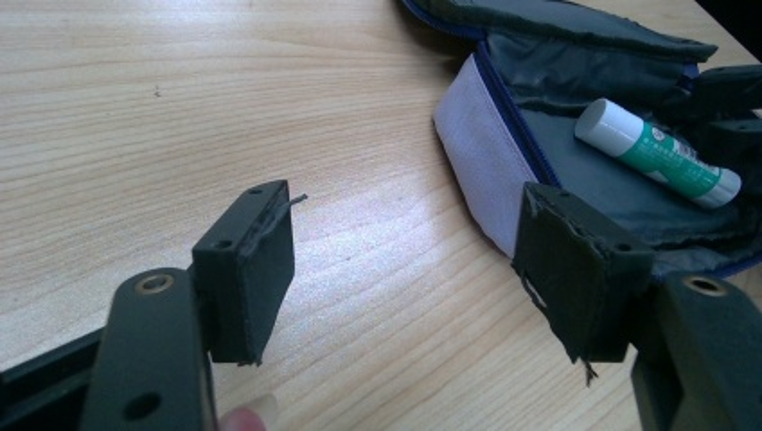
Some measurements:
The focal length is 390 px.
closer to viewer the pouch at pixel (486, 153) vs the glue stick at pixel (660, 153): the pouch
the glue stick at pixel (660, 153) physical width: 1.0 in
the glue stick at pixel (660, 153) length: 4.0 in
